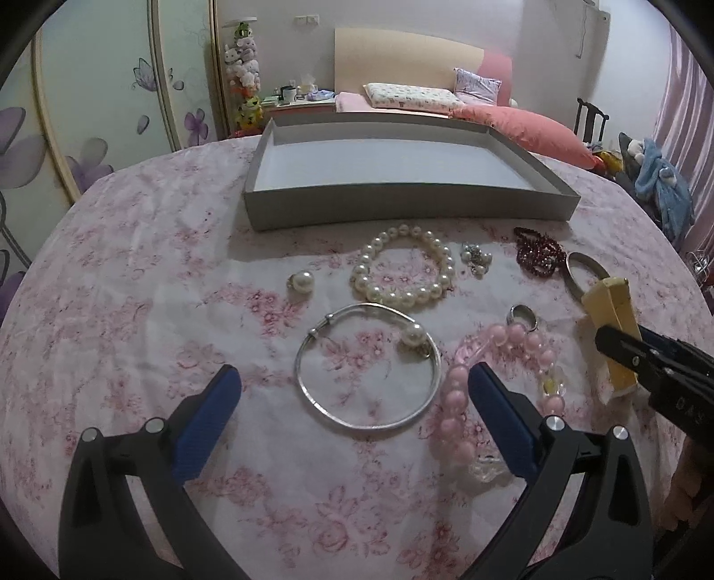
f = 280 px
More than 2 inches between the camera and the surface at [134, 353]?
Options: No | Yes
Yes

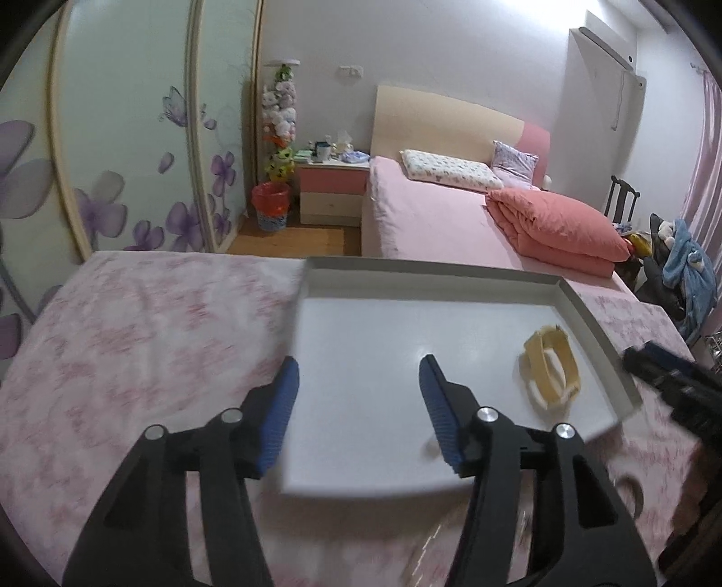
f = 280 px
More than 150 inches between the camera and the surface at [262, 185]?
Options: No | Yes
No

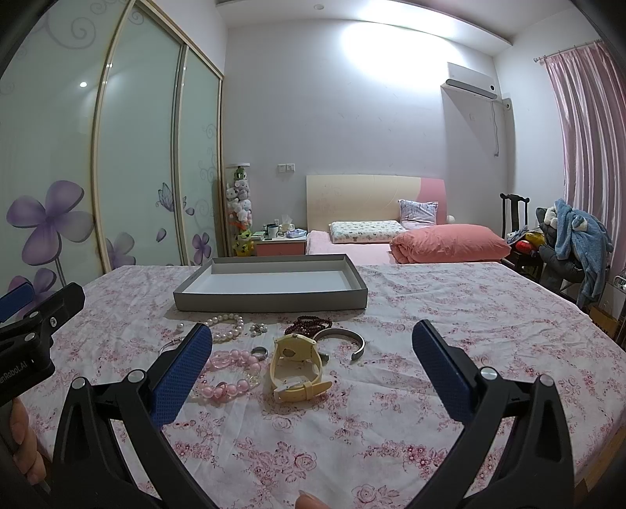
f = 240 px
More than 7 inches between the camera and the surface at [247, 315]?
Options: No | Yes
Yes

